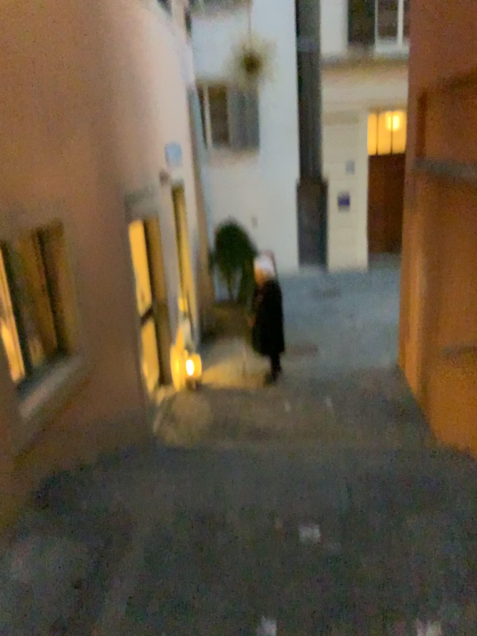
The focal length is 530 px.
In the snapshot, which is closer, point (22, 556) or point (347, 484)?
point (22, 556)

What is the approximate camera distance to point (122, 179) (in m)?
4.74

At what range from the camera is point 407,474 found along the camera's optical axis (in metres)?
2.94

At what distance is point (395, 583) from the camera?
2193 mm

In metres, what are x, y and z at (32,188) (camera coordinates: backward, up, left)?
(-3.02, 0.69, 1.16)

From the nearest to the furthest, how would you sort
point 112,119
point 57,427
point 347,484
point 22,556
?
point 22,556 → point 347,484 → point 57,427 → point 112,119

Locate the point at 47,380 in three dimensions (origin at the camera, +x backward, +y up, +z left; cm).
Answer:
(-317, -41, 113)

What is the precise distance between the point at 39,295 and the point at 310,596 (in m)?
2.37

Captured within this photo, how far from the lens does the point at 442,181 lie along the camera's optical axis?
455cm

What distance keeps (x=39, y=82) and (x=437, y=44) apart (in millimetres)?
3032

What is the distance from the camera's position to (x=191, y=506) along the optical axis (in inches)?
110

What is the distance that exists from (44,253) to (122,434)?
5.80 feet

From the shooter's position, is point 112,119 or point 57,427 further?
point 112,119

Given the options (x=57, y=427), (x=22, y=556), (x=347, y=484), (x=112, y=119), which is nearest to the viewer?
(x=22, y=556)

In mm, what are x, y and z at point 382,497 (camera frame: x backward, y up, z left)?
(-2773, -968, -756)

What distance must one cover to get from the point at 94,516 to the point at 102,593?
0.54 metres

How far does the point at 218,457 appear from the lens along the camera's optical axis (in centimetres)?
339

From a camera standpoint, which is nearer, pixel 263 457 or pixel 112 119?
pixel 263 457

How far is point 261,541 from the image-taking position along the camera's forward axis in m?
2.49

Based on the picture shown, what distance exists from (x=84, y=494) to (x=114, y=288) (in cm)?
195

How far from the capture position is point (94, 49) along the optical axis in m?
4.14

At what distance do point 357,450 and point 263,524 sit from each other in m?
1.01

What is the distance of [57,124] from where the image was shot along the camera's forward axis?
11.1 feet
